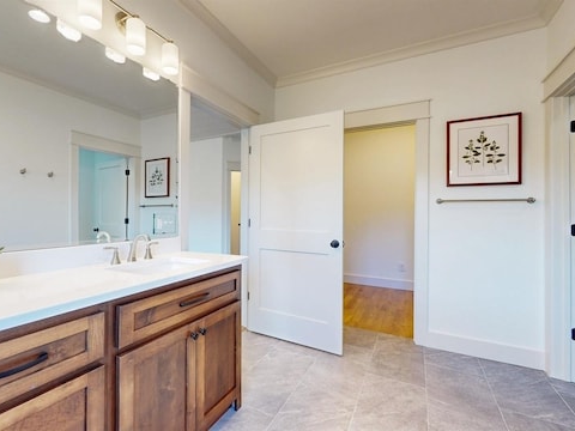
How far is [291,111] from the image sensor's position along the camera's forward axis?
318 centimetres

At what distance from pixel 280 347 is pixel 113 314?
1.85 meters

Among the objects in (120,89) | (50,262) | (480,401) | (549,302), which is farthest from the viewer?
(549,302)

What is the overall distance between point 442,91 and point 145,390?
2.89 metres

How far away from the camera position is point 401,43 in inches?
102

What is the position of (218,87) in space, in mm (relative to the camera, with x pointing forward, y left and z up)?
(2311, 548, 992)

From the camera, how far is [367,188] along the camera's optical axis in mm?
4847

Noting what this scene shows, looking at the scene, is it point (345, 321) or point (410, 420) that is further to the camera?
point (345, 321)

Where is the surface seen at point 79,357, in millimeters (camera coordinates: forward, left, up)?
(851, 628, -427)

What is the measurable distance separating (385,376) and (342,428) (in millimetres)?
652

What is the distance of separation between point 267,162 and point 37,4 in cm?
182

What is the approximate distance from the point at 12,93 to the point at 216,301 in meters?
1.24

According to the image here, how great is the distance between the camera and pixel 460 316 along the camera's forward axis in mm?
2568

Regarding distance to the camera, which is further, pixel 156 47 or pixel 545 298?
pixel 545 298

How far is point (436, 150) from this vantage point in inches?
103

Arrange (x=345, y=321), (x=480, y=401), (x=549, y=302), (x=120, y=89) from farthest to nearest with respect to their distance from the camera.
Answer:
(x=345, y=321)
(x=549, y=302)
(x=480, y=401)
(x=120, y=89)

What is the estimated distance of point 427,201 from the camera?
2.66 m

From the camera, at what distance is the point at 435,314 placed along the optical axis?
8.67 ft

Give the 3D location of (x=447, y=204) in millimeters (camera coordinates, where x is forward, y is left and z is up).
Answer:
(2601, -1272, 92)

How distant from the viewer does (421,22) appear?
2.34 m

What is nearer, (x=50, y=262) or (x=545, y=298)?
(x=50, y=262)

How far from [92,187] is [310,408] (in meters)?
1.71

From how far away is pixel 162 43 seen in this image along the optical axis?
179cm
